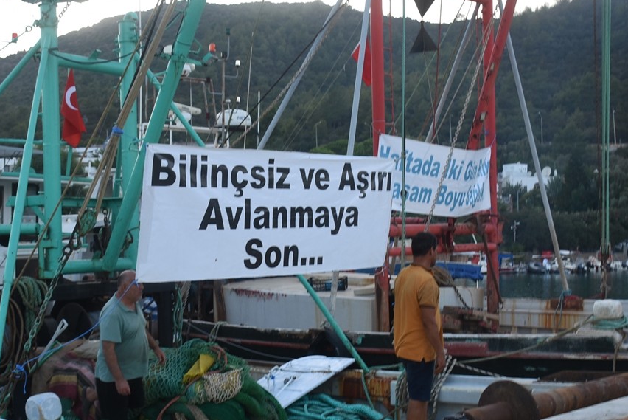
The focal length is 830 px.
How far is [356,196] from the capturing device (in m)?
6.28

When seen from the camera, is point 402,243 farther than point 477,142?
No

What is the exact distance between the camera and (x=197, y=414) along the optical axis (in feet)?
18.7

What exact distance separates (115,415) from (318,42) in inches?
204

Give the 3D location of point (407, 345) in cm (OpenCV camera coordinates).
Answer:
(60, 87, 533)

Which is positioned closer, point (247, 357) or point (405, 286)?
point (405, 286)

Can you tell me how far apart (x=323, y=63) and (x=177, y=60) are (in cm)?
6088

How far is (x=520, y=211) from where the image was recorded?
62.8 metres

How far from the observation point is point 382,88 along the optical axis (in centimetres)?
954

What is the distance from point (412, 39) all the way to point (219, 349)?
56785 millimetres

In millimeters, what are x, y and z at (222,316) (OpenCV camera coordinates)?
(-1287, 1500, 11585)

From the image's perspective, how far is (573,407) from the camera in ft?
13.8

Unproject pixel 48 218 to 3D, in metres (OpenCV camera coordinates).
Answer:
(-2.19, 0.07, 6.71)

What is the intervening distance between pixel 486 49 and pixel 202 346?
6.47 m

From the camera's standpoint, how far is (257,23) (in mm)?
8243

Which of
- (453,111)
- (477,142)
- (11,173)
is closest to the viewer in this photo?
(11,173)

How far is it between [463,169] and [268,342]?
319 cm

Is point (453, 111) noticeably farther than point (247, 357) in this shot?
Yes

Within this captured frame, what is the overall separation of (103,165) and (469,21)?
6.82m

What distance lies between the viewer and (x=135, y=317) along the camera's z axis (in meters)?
5.35

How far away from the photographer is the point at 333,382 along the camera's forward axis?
7330 millimetres

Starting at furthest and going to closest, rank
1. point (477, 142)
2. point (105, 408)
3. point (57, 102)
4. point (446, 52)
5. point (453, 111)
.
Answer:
point (453, 111) > point (446, 52) > point (477, 142) > point (57, 102) > point (105, 408)

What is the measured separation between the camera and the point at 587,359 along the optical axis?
8222 mm
